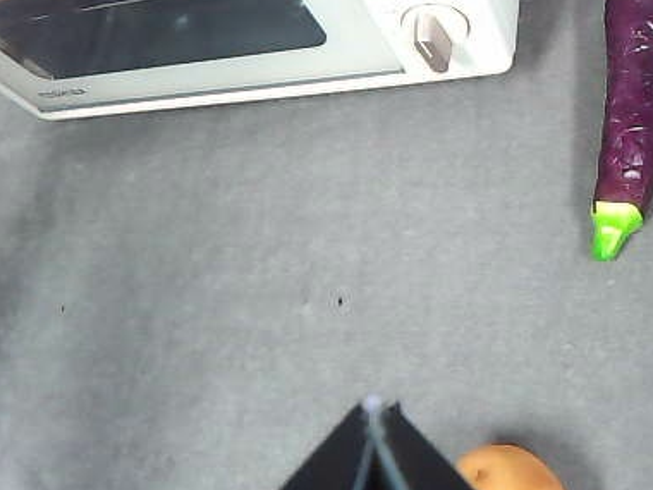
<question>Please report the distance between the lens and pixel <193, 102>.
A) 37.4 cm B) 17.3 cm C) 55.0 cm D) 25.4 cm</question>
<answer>C</answer>
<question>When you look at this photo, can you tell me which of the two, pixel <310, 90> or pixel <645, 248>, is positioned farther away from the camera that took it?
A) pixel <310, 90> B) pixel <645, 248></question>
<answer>A</answer>
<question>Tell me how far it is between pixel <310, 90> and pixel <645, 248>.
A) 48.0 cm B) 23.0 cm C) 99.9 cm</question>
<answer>B</answer>
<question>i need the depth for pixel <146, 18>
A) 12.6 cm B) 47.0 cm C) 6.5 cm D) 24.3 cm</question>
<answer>B</answer>
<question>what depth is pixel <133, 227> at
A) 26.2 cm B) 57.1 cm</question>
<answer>B</answer>
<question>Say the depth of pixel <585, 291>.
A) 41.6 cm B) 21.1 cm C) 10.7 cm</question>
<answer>A</answer>
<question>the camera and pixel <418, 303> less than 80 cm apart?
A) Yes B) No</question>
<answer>A</answer>
